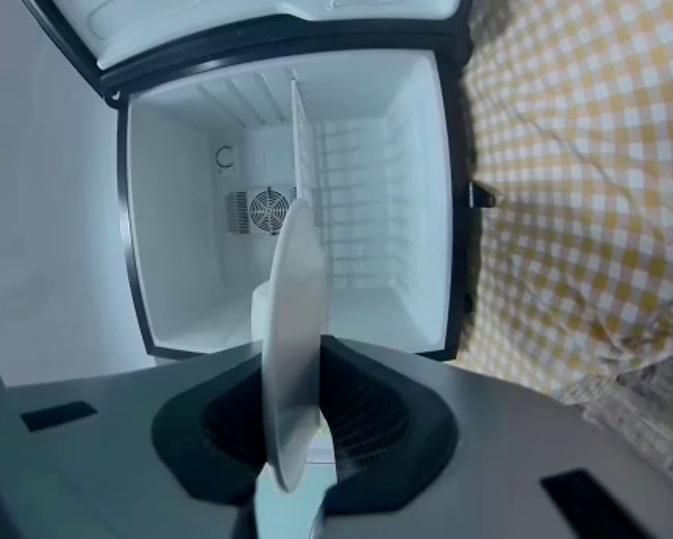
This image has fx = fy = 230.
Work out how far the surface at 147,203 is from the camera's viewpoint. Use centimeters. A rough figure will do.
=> Roughly 27 centimeters from the viewpoint.
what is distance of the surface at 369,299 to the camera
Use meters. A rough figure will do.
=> Approximately 0.45 meters.
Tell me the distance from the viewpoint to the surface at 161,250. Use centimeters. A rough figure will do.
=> Roughly 31 centimeters.
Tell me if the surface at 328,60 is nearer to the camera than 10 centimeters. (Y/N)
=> N
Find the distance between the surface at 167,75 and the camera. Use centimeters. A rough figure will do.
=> I'd estimate 18 centimeters.
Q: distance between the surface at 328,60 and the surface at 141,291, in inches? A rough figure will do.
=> I'd say 16 inches.
